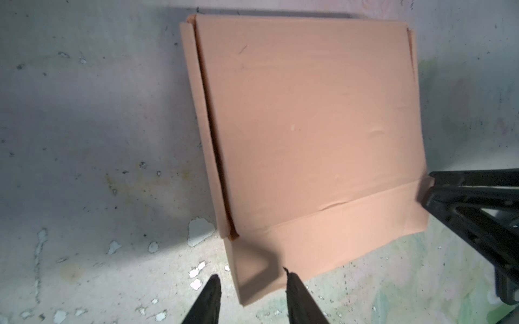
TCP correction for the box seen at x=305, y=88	0.029 meters to the right, 0.082 meters up
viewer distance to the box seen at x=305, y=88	0.103 meters
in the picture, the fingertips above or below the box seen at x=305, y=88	below
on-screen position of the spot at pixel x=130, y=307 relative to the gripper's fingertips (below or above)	below
